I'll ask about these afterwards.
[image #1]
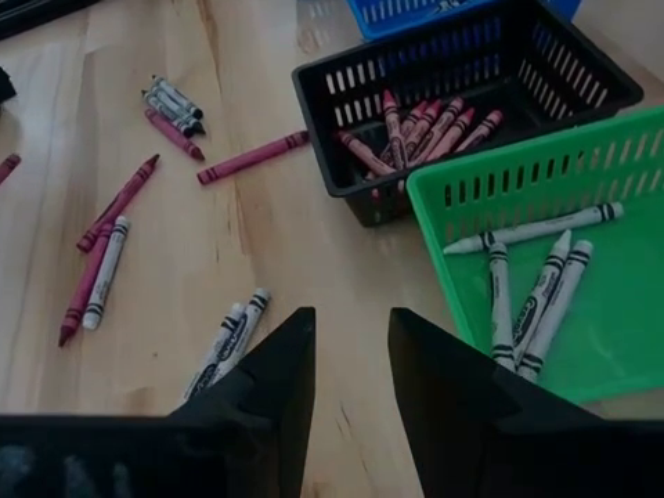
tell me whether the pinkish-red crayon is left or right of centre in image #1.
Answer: Left
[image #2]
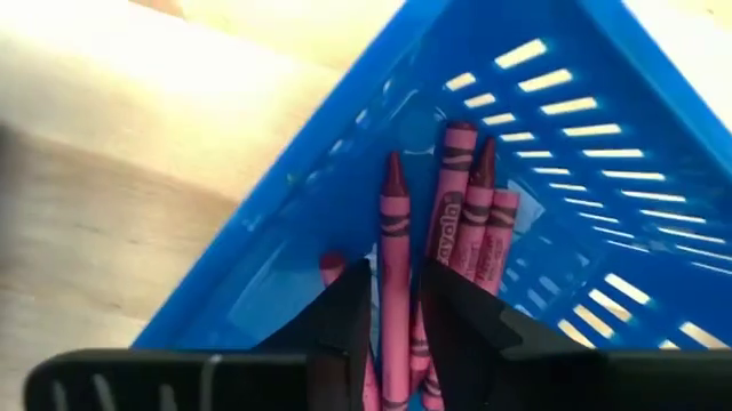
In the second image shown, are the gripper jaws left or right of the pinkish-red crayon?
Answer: Left
